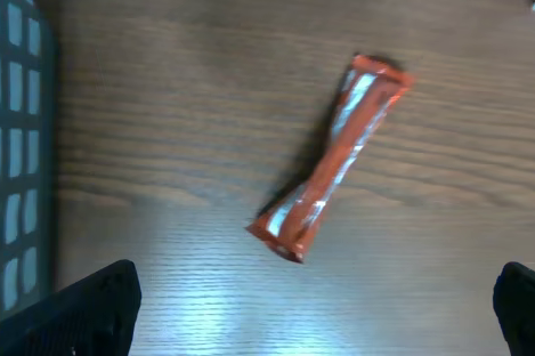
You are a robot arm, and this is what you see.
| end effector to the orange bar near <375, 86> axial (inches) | 8.3 |
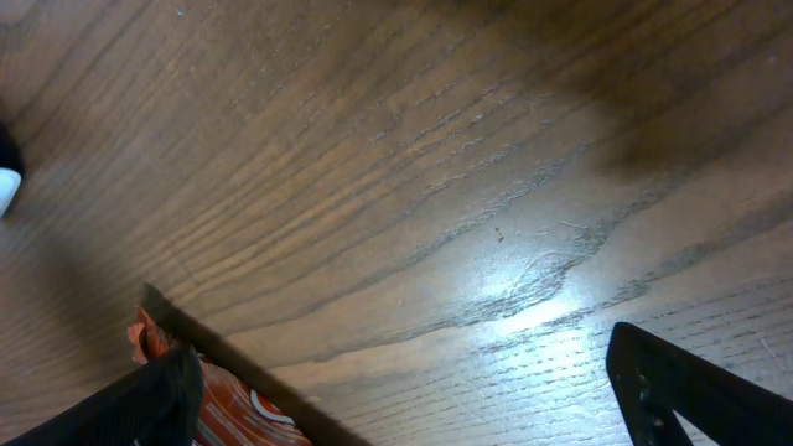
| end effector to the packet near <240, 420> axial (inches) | 3.0 |
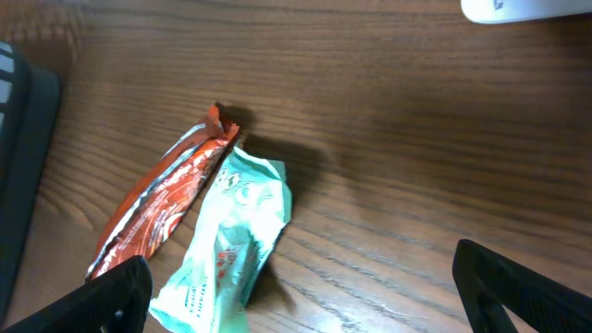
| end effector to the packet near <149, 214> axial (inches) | 4.0 |
